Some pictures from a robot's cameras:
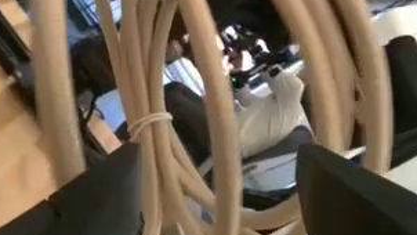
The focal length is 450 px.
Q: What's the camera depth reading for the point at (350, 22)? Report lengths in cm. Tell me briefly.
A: It's about 13.4 cm away.
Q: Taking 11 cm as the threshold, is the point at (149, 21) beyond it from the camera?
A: Yep.
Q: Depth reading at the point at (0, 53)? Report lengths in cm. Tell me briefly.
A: Maybe 66.2 cm.
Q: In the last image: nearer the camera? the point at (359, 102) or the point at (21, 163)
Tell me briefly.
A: The point at (359, 102), by the look of it.
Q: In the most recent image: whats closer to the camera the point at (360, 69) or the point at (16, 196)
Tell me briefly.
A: The point at (360, 69) is closer.
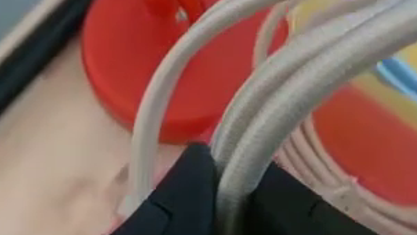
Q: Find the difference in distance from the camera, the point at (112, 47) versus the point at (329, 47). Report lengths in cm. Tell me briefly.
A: Roughly 21.9 cm farther from the camera.
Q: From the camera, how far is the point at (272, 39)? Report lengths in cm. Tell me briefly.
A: I'd say 28.2 cm.
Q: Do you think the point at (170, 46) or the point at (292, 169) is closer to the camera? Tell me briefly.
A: I'd say the point at (292, 169).
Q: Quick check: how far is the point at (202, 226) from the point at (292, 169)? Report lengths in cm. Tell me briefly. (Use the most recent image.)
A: ~19.7 cm
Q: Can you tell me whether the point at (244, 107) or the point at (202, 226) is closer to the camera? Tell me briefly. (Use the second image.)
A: The point at (202, 226), I think.
